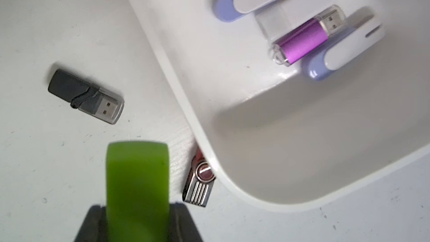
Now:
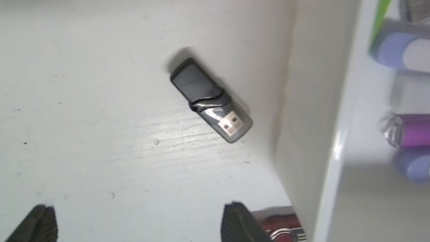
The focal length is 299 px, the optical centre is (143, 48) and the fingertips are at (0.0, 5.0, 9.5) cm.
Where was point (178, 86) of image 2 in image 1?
[56, 93]
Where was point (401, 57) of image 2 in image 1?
[234, 8]
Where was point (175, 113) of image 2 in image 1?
[67, 116]
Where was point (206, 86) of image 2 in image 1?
[76, 86]
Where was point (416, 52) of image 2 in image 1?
out of view
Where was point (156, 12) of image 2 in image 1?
[22, 45]
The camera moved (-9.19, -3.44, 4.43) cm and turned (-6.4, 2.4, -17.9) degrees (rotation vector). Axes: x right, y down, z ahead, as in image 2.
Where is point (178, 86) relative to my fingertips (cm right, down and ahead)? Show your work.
In image 1: (56, 93)
Lens distortion: small
Corrected for the turn = (56, 93) rotated by (6.4, -2.4, 17.9) degrees = (38, 29)
Shift in x = 38 - 178 = -140 px
Pixels from centre = 38 - 143 = -105 px
Depth = (focal length · move right - pixels from centre · move ahead) / shift = (299 · (-9.19) - (-105) · 4.43) / (-140) = (-2747.81 - (-465.15)) / (-140) = -2282.66 / (-140) = 16.3 cm
Right of the camera = (x - centre x) · depth / focal length = (178 - 143) · 16.3 / 299 = 1.9 cm
Down from the camera = (y - centre y) · depth / focal length = (86 - 48) · 16.3 / 299 = 2.1 cm
Offset = (right, down, depth) - fingertips = (1.9, 2.1, 16.3) - (0.0, 5.0, 9.5) = (1.9, -2.9, 6.8) cm
Is that point where the fingertips would close? no
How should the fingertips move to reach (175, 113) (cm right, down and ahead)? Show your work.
In image 1: (67, 116)
Lens distortion: small
Corrected for the turn = (67, 116) rotated by (6.4, -2.4, 17.9) degrees = (43, 54)
Shift in x = 43 - 175 = -132 px
Pixels from centre = 43 - 143 = -100 px
Depth = (focal length · move right - pixels from centre · move ahead) / shift = (299 · (-9.19) - (-100) · 4.43) / (-132) = (-2747.81 - (-443)) / (-132) = -2304.81 / (-132) = 17.5 cm
Right of the camera ≈ 1.9 cm
Down from the camera ≈ 3.6 cm
Offset = (right, down, depth) - fingertips = (1.9, 3.6, 17.5) - (0.0, 5.0, 9.5) = (1.9, -1.4, 8.0) cm
Is that point where the fingertips would close? no
